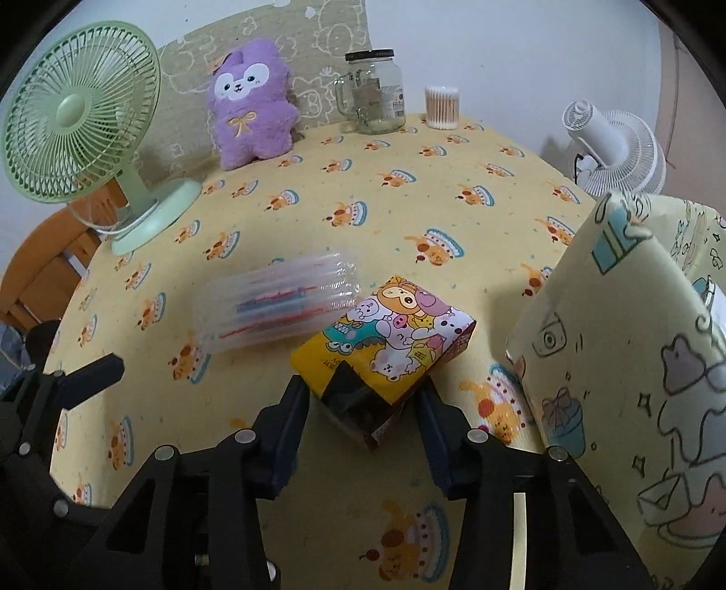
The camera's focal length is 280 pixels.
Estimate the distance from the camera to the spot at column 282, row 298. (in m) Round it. ~0.17 meters
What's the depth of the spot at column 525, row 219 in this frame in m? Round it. ~0.20 meters
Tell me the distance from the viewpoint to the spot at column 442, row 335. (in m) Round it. ~0.11 meters
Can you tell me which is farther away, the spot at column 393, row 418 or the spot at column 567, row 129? The spot at column 567, row 129
